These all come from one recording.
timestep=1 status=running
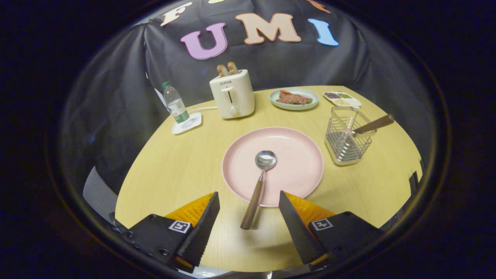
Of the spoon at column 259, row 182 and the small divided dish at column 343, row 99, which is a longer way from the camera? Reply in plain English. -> Comparing the spoon at column 259, row 182 with the small divided dish at column 343, row 99, the object at greater depth is the small divided dish.
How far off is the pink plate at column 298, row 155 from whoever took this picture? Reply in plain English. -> The pink plate at column 298, row 155 appears at a camera distance of 270 mm.
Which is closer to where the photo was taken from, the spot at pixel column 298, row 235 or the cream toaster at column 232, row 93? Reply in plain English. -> In the depth comparison of the spot at pixel column 298, row 235 and the cream toaster at column 232, row 93, the closer one is the spot at pixel column 298, row 235.
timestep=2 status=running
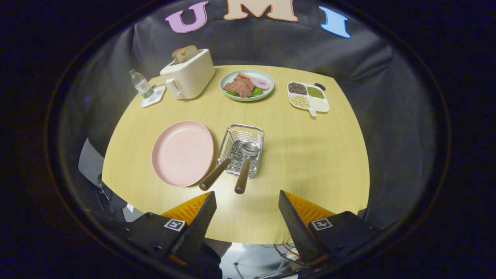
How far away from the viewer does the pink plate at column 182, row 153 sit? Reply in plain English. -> From where the picture was taken, the pink plate at column 182, row 153 is about 335 mm away.
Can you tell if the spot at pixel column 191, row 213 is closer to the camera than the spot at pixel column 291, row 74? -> yes
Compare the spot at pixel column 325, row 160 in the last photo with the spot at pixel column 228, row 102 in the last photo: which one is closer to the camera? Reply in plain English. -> Of the spot at pixel column 325, row 160 in the last photo and the spot at pixel column 228, row 102 in the last photo, nearest the camera position is the spot at pixel column 325, row 160 in the last photo.
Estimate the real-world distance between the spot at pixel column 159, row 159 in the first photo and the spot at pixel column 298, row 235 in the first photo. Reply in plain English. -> The vector from the spot at pixel column 159, row 159 in the first photo to the spot at pixel column 298, row 235 in the first photo has a length of 452 mm.
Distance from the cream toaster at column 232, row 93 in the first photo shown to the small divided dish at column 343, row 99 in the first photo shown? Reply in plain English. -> The small divided dish at column 343, row 99 in the first photo shown and the cream toaster at column 232, row 93 in the first photo shown are 488 mm apart.
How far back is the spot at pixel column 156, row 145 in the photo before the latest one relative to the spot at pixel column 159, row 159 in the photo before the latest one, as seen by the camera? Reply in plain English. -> The spot at pixel column 156, row 145 in the photo before the latest one is farther from the camera than the spot at pixel column 159, row 159 in the photo before the latest one by 73 mm.
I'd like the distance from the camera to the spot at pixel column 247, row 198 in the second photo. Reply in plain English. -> The spot at pixel column 247, row 198 in the second photo appears at a camera distance of 289 mm.
